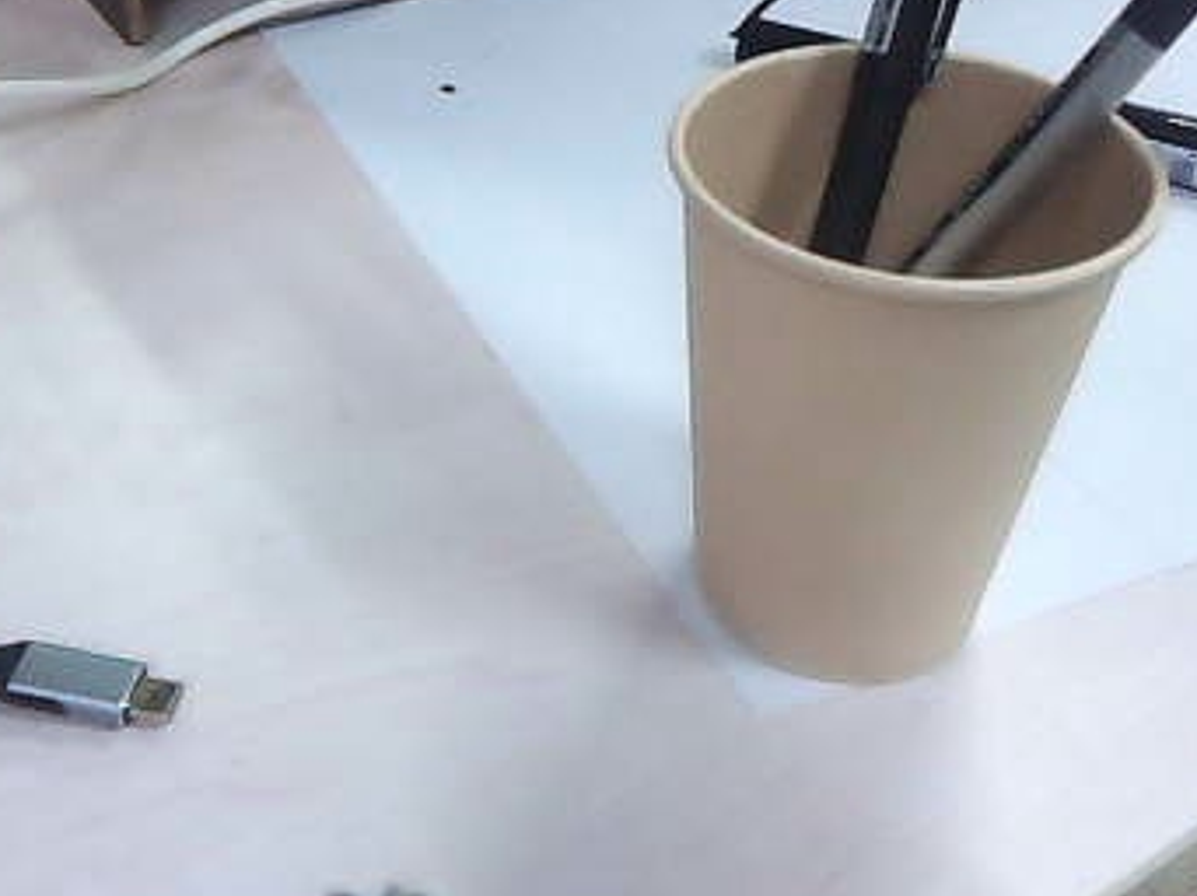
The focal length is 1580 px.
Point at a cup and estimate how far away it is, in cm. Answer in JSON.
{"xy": [873, 407], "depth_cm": 23.3}
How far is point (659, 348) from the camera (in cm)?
35.8
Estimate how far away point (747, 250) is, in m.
0.229
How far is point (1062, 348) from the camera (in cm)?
23.3
